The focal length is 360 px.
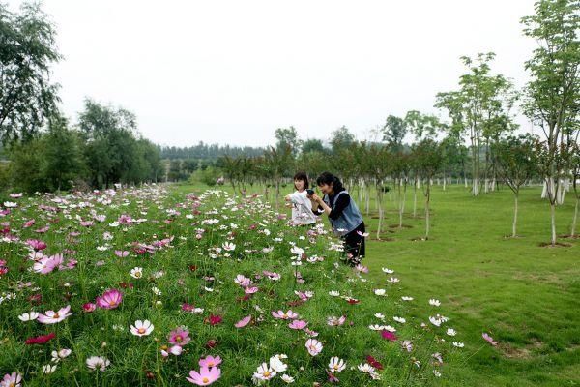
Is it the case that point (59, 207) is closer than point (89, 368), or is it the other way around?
point (89, 368)

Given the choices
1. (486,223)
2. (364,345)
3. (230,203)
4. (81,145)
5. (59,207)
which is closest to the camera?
(364,345)

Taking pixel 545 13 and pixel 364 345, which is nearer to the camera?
pixel 364 345

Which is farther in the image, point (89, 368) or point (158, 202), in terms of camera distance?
point (158, 202)

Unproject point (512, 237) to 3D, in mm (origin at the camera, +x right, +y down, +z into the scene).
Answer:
(10459, 2065, 16766)

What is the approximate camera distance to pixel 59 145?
31.9 m

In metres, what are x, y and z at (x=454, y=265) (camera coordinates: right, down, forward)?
(5.39, 2.36, 11.69)

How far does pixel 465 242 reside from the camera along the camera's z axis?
52.4ft

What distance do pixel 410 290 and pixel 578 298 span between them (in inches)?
150

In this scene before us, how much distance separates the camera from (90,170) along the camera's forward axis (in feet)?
128

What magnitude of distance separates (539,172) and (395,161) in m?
6.79

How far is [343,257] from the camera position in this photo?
512cm

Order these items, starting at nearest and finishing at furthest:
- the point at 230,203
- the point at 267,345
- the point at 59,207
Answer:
1. the point at 267,345
2. the point at 59,207
3. the point at 230,203

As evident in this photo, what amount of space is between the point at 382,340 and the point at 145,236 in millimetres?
3214

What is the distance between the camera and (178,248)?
14.3 feet

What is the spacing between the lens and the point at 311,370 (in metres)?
2.22

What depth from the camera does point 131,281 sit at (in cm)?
288

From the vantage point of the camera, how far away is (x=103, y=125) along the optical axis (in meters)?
45.1

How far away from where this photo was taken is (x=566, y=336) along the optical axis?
6.58 metres

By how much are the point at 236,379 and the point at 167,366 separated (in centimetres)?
40

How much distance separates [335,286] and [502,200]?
1363 inches

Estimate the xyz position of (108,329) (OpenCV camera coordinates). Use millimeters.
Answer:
(-1103, 827, 2174)

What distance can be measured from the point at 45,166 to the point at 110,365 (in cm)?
3698
